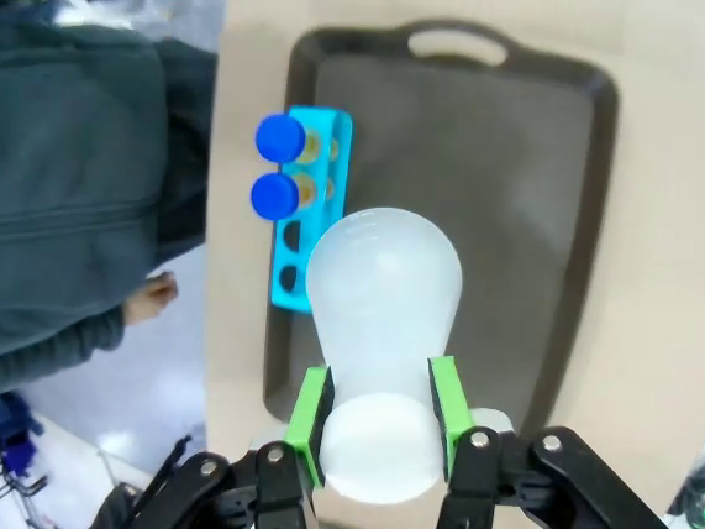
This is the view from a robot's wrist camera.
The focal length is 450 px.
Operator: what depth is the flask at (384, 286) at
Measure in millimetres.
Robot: 185
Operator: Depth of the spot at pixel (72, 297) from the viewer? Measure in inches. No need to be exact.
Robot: 16
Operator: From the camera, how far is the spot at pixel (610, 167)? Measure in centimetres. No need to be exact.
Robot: 32
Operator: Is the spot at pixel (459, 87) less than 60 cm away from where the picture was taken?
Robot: yes
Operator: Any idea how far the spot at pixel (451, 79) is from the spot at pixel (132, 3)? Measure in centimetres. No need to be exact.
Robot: 145
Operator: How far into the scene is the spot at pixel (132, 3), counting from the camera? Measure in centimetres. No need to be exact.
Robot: 125
